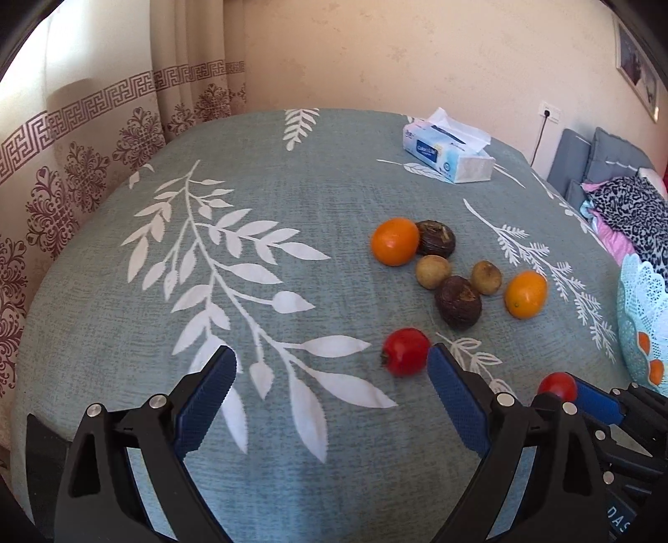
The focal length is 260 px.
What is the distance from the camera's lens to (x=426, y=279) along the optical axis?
0.581 ft

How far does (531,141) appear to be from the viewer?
0.939m

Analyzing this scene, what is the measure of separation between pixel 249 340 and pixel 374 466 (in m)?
0.106

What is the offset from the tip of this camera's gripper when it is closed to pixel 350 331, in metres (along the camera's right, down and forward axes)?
(0.013, 0.001, 0.032)

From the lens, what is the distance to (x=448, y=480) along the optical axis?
0.096 meters

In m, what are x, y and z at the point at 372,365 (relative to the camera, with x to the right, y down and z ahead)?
(0.025, 0.054, 0.148)

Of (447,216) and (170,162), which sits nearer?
(447,216)

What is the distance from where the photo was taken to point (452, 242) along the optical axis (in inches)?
7.87

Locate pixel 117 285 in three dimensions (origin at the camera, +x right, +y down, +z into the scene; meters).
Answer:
(-0.184, 0.009, 0.165)

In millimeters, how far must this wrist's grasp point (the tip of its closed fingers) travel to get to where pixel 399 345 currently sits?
38

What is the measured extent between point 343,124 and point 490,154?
0.984 feet

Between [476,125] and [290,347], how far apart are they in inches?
51.50

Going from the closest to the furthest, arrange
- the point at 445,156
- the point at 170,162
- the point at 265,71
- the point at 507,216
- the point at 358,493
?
the point at 358,493 < the point at 507,216 < the point at 445,156 < the point at 170,162 < the point at 265,71

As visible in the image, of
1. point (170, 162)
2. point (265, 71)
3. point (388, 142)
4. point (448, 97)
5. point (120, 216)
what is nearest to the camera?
point (120, 216)

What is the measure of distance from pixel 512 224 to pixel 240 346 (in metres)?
0.315

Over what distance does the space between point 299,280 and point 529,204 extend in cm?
36.2

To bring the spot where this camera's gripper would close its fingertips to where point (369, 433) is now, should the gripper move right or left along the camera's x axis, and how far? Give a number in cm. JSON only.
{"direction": "right", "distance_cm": 2.1}

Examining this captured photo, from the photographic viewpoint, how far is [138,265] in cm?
18.3

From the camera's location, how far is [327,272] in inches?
7.65

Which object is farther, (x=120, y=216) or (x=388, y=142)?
(x=388, y=142)

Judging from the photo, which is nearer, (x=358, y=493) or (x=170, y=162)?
(x=358, y=493)

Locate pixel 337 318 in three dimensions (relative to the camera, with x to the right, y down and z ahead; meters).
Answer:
(0.004, 0.028, 0.168)

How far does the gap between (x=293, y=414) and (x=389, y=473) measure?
0.202 feet

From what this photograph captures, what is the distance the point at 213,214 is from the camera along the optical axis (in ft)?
0.772

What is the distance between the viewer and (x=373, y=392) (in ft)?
0.445

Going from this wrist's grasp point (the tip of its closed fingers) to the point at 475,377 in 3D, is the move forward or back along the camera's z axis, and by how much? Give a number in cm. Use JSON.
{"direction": "back", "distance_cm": 5.1}

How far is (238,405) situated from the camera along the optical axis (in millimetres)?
126
